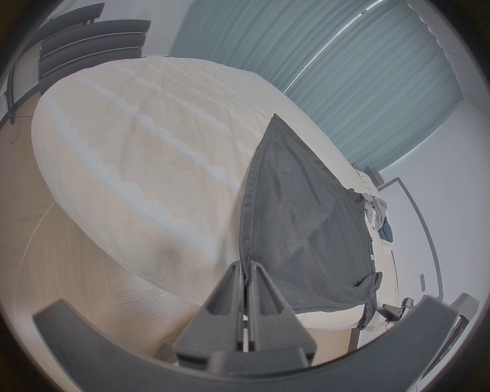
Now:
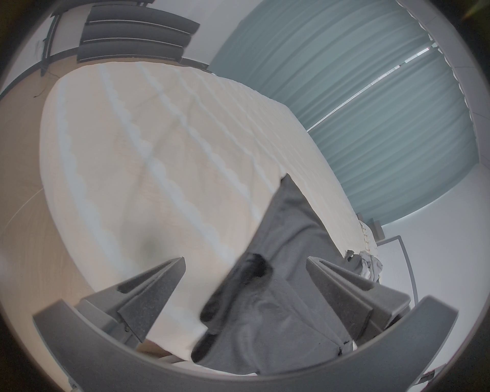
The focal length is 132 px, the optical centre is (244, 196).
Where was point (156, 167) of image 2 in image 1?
[144, 118]
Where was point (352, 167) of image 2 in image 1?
[336, 119]
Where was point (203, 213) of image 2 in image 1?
[190, 143]
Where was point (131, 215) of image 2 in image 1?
[129, 149]
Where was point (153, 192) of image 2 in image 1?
[145, 133]
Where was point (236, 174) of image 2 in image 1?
[214, 119]
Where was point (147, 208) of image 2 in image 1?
[141, 143]
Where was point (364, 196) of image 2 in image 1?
[355, 146]
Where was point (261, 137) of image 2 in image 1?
[233, 95]
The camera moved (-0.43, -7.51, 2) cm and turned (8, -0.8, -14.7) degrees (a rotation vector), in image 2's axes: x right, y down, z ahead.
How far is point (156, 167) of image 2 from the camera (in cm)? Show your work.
Same point in image 1: (144, 118)
Lens distortion: too large to triangulate
Estimated depth ~ 12.0 cm
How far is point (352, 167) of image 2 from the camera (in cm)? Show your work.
Same point in image 1: (336, 119)
Lens distortion: too large to triangulate
Estimated depth ~ 124.9 cm
